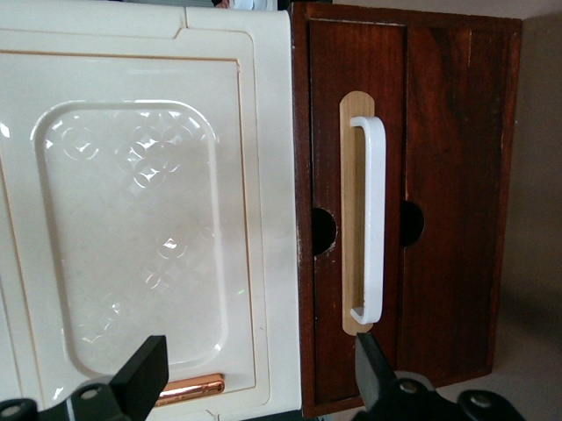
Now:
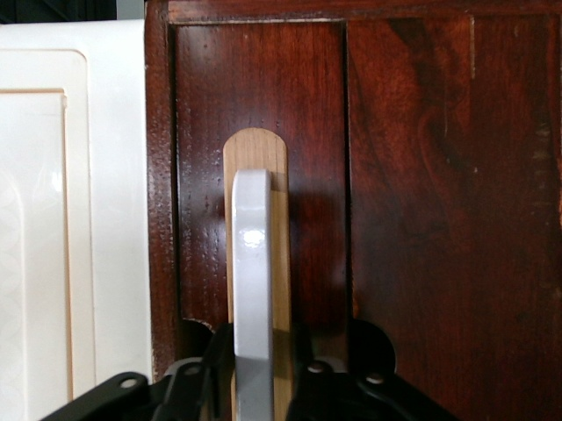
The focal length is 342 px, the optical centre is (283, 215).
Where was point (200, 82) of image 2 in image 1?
[325, 59]
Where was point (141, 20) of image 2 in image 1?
[286, 13]
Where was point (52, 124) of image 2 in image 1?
[229, 83]
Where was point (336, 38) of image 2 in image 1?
[401, 37]
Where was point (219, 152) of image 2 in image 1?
[337, 105]
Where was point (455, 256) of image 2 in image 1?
[454, 165]
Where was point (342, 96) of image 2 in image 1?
[404, 74]
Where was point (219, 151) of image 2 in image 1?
[337, 105]
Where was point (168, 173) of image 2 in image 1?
[307, 118]
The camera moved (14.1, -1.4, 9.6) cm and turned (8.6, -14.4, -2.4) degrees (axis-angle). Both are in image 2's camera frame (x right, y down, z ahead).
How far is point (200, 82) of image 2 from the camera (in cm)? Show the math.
Same point in image 1: (325, 59)
Lens distortion: small
Corrected for the turn = (325, 59) rotated by (-8.6, 14.4, 2.4) degrees = (418, 113)
Parallax in x = 418 − 200 = 218 px
Pixels from centre = 418 − 283 = 135 px
Depth = (focal length × move right − pixels from centre × move ahead) ÷ parallax = (342 × 14.1 − 135 × 9.6) ÷ 218 = (4822.2 − 1296) ÷ 218 = 3526.2 ÷ 218 = 16.2 cm
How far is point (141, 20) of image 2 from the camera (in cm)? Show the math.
Same point in image 1: (286, 13)
Lens distortion: small
Corrected for the turn = (286, 13) rotated by (-8.6, 14.4, 2.4) degrees = (378, 73)
Parallax in x = 378 − 141 = 237 px
Pixels from centre = 378 − 283 = 95 px
Depth = (focal length × move right − pixels from centre × move ahead) ÷ parallax = (342 × 14.1 − 95 × 9.6) ÷ 237 = (4822.2 − 912) ÷ 237 = 3910.2 ÷ 237 = 16.5 cm
